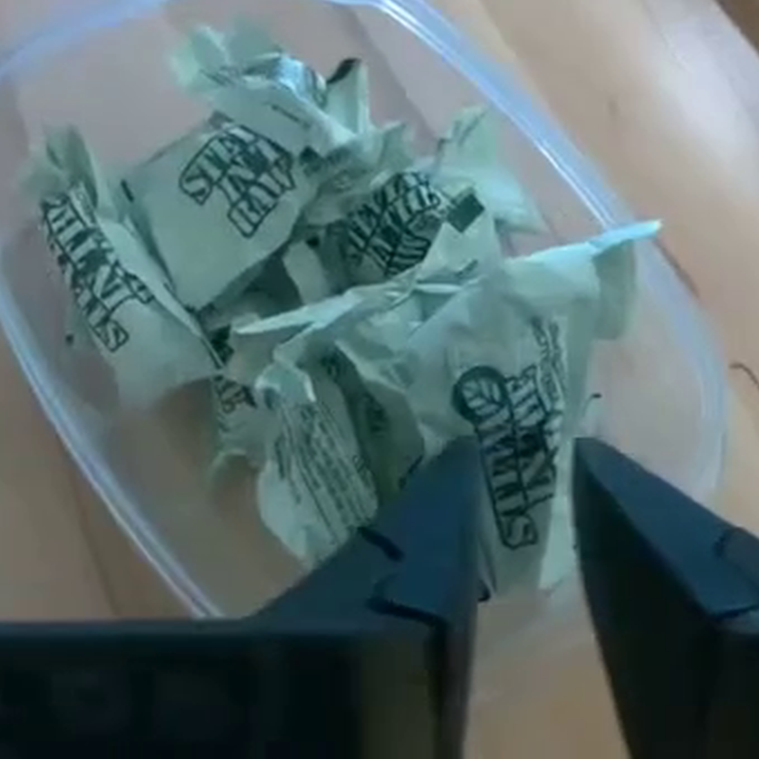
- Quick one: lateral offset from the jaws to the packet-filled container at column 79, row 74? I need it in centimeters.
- 11.5 centimeters left
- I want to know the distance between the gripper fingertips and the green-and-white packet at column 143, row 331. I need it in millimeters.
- approximately 73 millimeters
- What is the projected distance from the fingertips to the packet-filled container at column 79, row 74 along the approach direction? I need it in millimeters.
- approximately 110 millimeters
